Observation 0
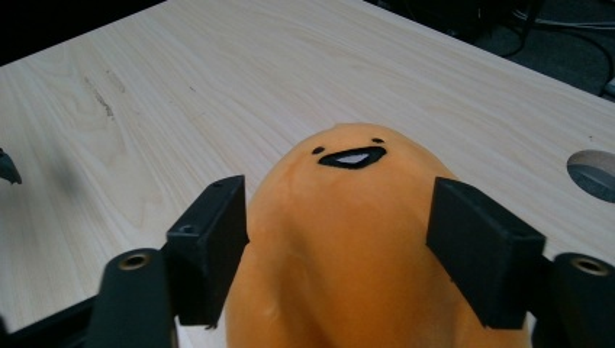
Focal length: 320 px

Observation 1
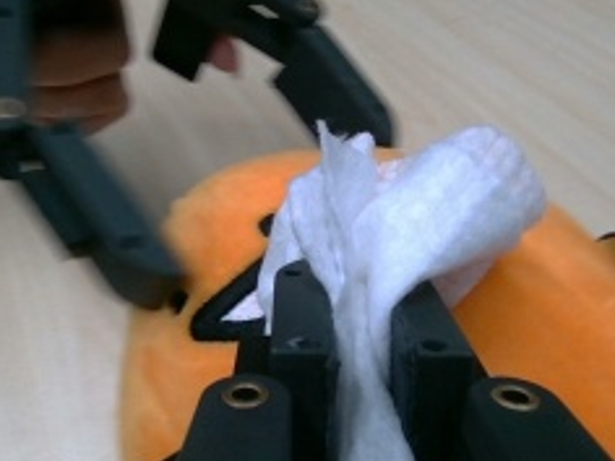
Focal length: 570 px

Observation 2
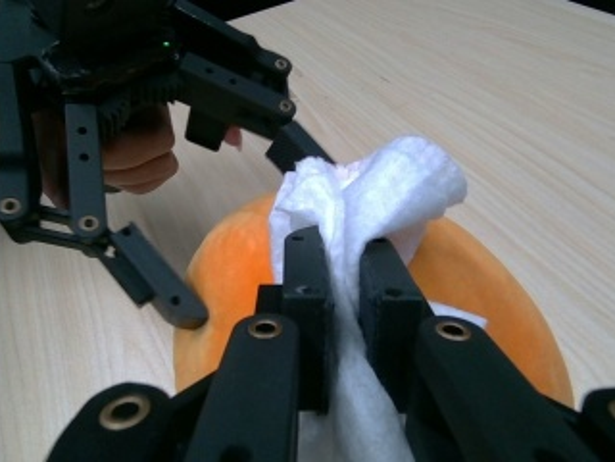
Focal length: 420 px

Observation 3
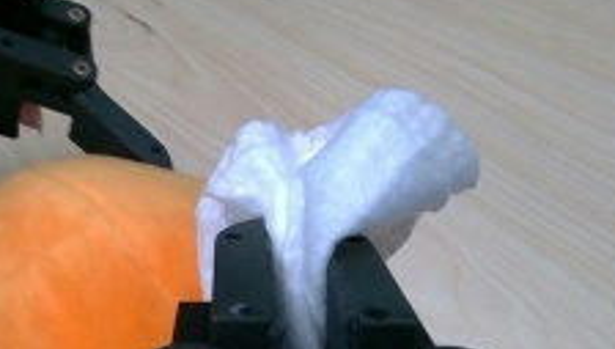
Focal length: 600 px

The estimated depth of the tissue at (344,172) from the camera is 3.9 inches.
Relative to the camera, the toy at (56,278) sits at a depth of 4.1 inches.
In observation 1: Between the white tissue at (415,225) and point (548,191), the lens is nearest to the white tissue at (415,225).
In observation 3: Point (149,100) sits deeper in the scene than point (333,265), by 10.2 inches.
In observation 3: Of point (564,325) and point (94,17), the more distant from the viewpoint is point (94,17).
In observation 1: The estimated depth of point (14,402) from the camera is 7.6 inches.
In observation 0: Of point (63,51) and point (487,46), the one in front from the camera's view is point (63,51).
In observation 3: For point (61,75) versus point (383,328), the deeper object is point (61,75).
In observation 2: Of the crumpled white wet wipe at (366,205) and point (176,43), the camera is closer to the crumpled white wet wipe at (366,205).
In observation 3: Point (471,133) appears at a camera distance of 12.2 inches.
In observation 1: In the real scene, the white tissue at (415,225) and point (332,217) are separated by 0.6 inches, point to point.
